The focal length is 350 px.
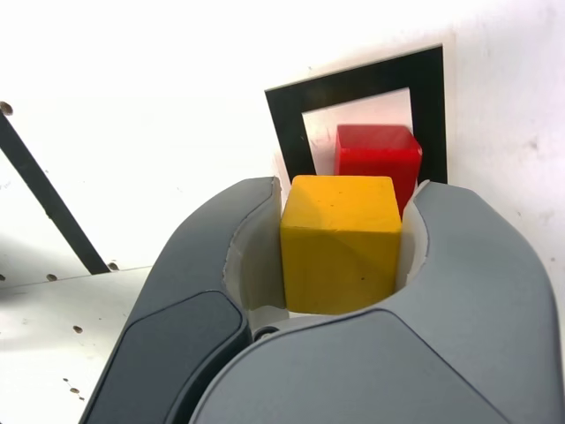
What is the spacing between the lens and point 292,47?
7.31 inches

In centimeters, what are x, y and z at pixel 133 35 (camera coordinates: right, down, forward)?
(-8.2, -9.9, 19.1)

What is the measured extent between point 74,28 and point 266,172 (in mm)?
136

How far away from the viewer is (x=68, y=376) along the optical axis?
38.5cm

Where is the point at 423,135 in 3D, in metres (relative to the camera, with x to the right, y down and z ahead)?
(0.085, -0.045, 0.203)

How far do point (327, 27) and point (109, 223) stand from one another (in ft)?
0.671

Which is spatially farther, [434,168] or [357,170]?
[434,168]

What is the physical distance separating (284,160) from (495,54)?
0.417ft

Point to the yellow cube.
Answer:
[341,256]

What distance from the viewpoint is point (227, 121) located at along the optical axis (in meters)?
0.211

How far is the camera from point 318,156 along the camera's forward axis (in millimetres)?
217

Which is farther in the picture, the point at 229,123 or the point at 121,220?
the point at 121,220

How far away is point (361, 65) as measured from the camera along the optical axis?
0.613ft

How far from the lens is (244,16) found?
0.180 metres

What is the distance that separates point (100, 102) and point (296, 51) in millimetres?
125

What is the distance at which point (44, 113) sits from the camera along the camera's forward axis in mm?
220

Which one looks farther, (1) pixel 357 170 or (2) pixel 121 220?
(2) pixel 121 220

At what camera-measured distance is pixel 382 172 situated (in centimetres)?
17.2
